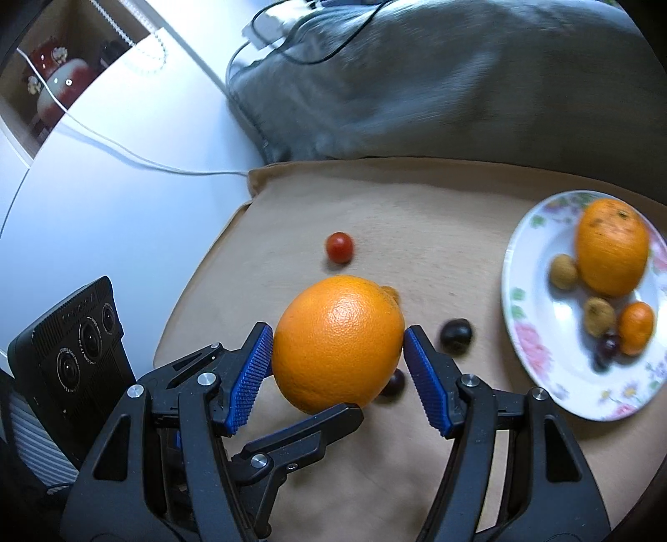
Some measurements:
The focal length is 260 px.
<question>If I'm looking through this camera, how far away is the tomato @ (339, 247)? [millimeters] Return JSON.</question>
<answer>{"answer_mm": 252}</answer>
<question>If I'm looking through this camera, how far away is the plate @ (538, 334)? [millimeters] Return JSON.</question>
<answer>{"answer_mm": 125}</answer>
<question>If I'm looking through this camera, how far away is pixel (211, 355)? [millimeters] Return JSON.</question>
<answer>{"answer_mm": 153}</answer>
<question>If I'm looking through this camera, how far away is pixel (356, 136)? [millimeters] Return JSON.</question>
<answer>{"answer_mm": 274}</answer>
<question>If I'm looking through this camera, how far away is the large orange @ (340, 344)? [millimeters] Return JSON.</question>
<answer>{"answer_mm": 100}</answer>
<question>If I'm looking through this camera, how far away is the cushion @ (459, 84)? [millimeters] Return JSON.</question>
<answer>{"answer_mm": 155}</answer>
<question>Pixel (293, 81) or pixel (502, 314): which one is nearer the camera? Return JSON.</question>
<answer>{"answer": "pixel (502, 314)"}</answer>
